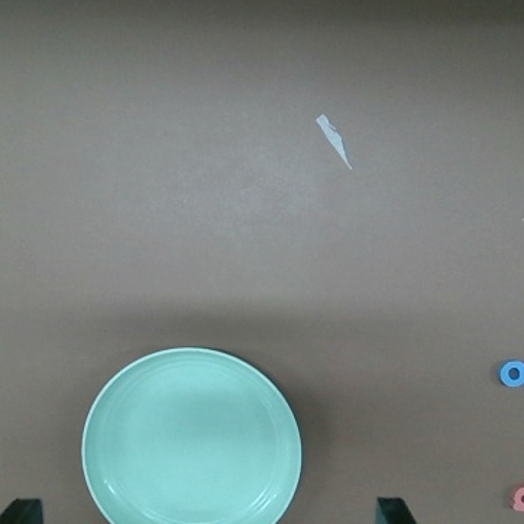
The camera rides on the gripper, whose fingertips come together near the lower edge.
Relative to the jaws, the side-to-side position of the round mint-green plate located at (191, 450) is 4 cm to the left.
The distance from the camera to the round mint-green plate is 52 cm.
